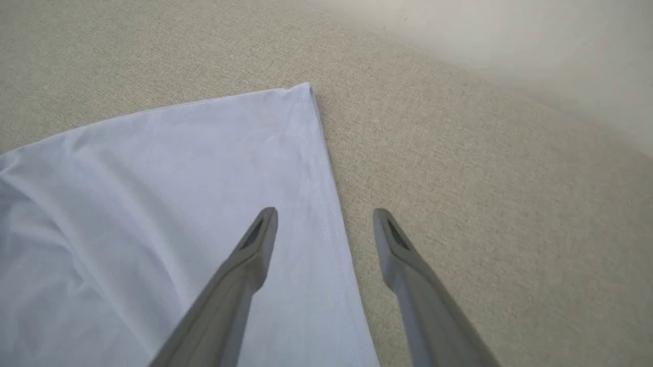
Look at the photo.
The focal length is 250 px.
What is the distance between the camera and the surface at (160, 69) in cm? Roughly is fine. Reply in plain English. The surface at (160, 69) sits about 25 cm away.
How far from the camera would you say the surface at (281, 38) is in cm? Roughly is fine. Reply in plain English. That's 27 cm.
Between the surface at (50, 18) and the surface at (281, 38), what's the distance in cm? Roughly is fine. Reply in plain English. Around 28 cm, point to point.
Give the depth of the stitched hem seen at (326, 204) relative to the camera. (Unit: cm) Roughly is fine. Reply in plain English. Around 21 cm.
distance from camera to the surface at (100, 73) in cm? Roughly is fine. Reply in plain English. 25 cm from the camera.
With the surface at (144, 261) as zero, what's the depth of the surface at (50, 18) in cm? Roughly is fine. Reply in plain English. By about 8 cm.
